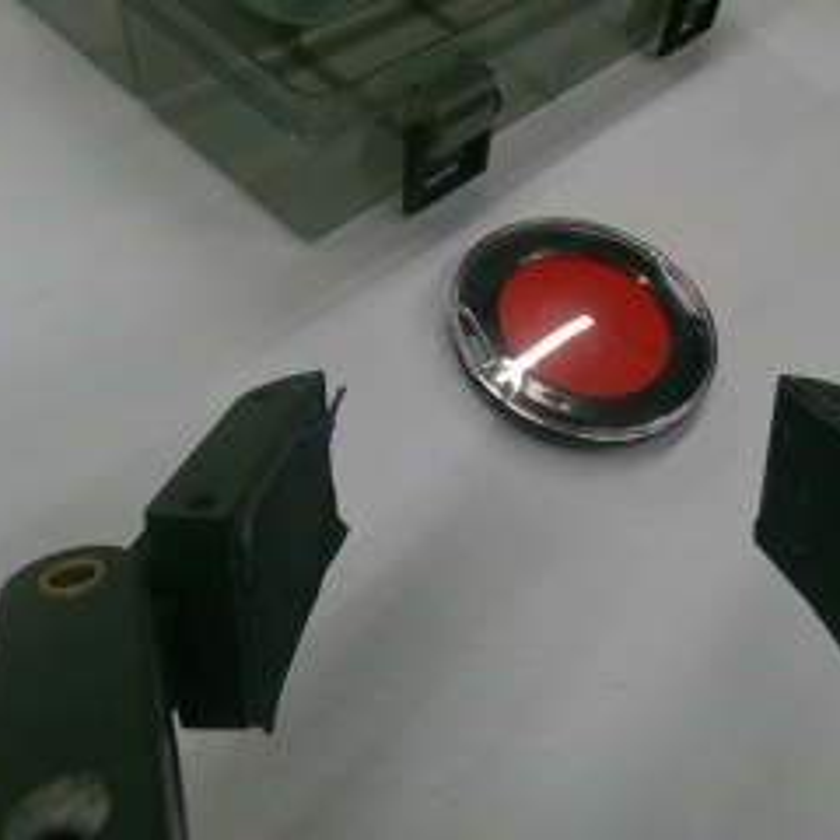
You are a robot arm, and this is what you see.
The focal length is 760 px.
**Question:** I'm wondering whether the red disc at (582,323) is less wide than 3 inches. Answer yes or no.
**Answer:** Yes

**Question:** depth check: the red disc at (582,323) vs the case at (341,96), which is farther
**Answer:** red disc

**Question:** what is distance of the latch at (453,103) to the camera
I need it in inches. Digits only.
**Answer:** 6.6

